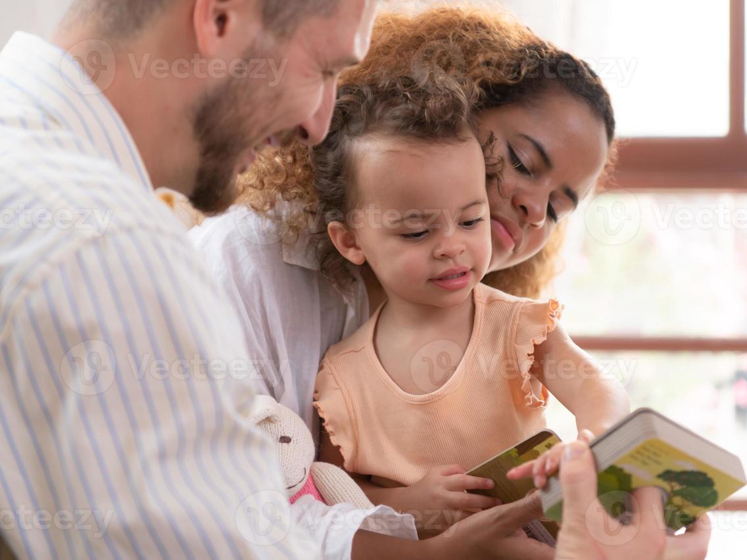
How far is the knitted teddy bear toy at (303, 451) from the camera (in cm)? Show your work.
Edges: (261, 394), (359, 508)
Actual size: about 13.2 cm
Size in pixels = sqrt((359 - 261)^2 + (508 - 394)^2) = 150 px
Focal length: about 2290 px
Depth = focal length * actual size / size in pixels = 2290 * 13.2 / 150 = 201.5 cm
